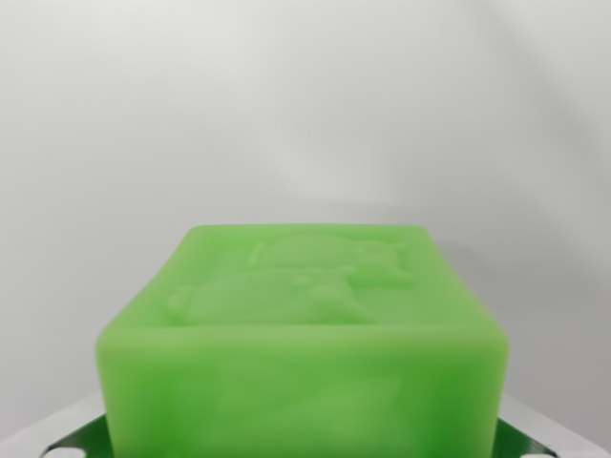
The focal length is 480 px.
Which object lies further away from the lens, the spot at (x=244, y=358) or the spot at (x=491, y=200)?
spot at (x=491, y=200)
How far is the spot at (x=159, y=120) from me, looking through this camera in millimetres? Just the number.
138
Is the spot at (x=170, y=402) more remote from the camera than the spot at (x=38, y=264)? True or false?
False
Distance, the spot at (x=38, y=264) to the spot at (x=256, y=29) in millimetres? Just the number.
97
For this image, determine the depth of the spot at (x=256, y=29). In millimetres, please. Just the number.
132
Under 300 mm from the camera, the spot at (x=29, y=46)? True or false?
True
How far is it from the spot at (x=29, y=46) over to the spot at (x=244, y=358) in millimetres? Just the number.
115
